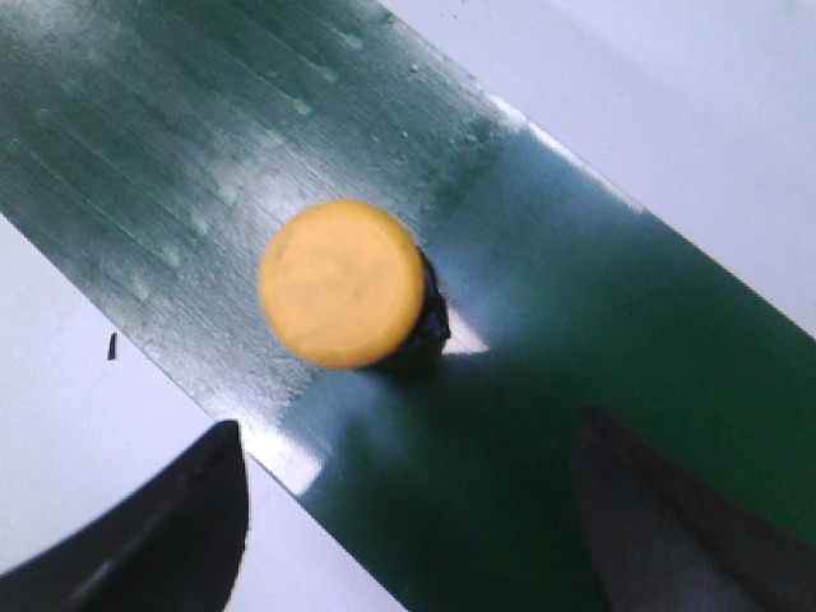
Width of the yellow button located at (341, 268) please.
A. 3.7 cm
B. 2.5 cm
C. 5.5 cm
A
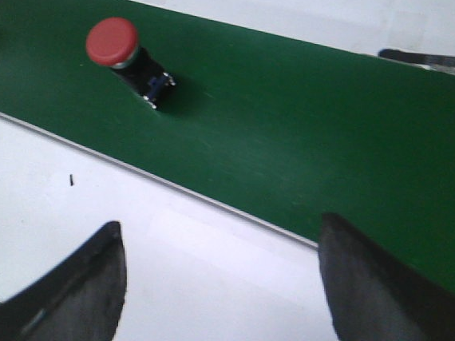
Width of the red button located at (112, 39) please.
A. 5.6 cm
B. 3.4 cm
B
